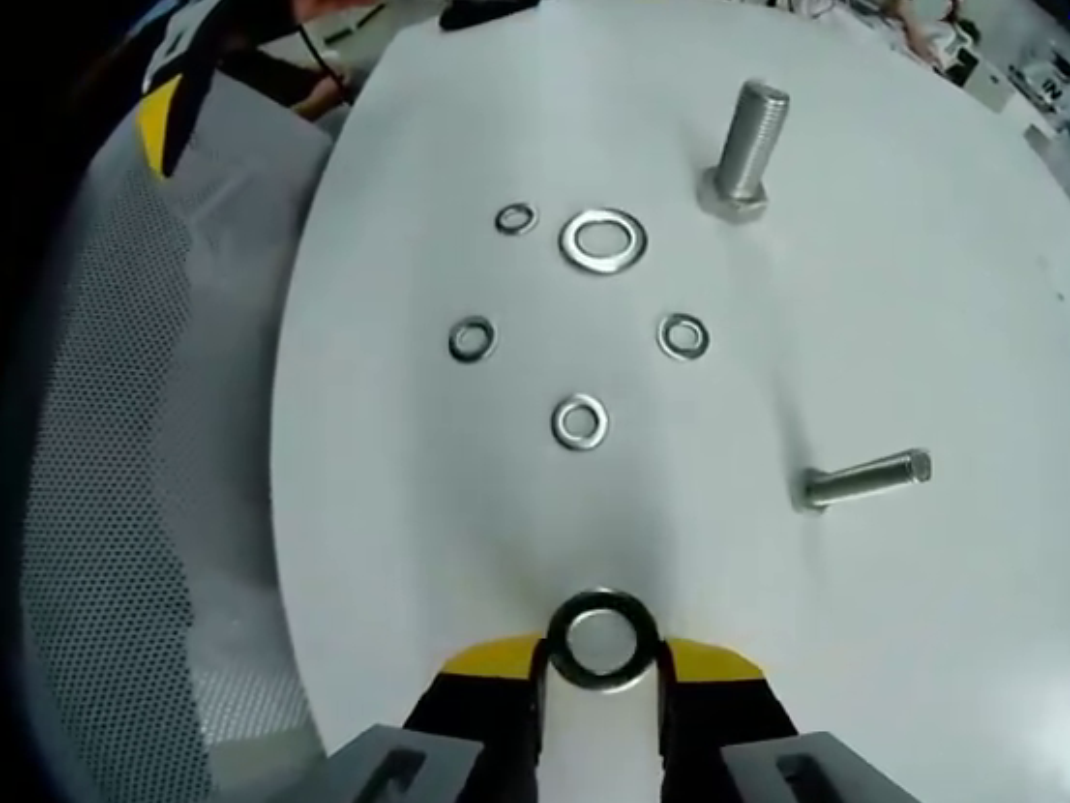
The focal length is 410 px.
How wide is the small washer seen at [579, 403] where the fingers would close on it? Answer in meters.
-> 0.019 meters.
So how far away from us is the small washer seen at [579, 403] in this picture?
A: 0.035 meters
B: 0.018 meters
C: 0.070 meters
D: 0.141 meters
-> D
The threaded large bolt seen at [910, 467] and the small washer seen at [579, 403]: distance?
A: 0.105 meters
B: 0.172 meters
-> A
